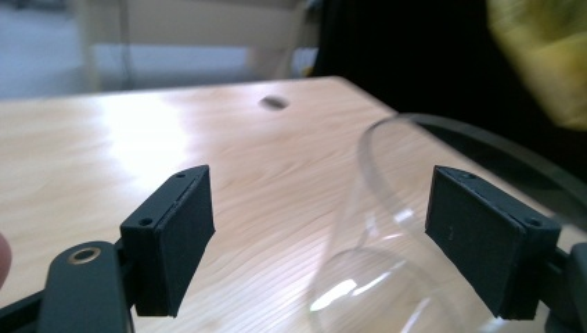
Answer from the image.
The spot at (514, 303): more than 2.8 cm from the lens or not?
yes
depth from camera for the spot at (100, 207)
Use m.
I'd say 0.293 m.
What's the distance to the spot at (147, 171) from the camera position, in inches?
13.6 in or so.
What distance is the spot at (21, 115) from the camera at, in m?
The depth is 0.369 m.
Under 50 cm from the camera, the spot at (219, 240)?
yes
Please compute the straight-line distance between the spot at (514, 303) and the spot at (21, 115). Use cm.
Best guess: 49.9 cm.
